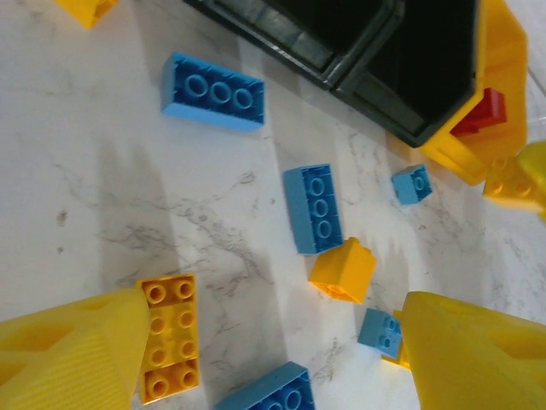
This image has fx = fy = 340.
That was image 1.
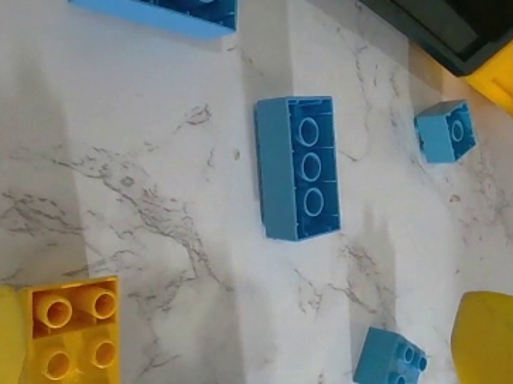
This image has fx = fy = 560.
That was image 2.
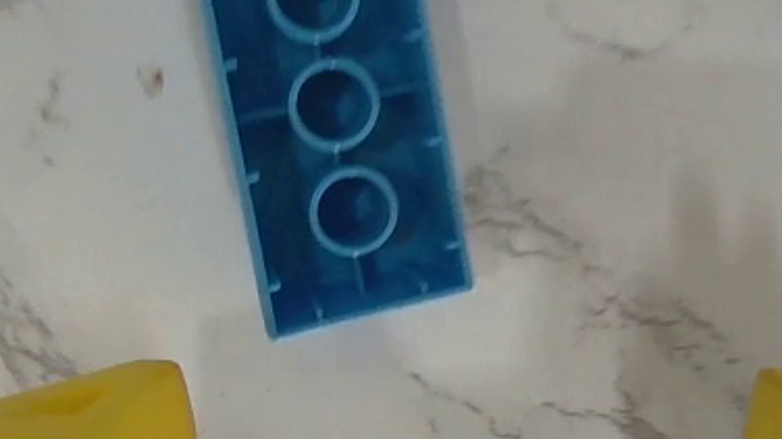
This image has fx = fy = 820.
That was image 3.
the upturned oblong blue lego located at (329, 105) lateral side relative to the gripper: left
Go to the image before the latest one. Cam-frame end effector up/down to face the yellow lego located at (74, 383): down
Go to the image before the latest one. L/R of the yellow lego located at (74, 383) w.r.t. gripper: left
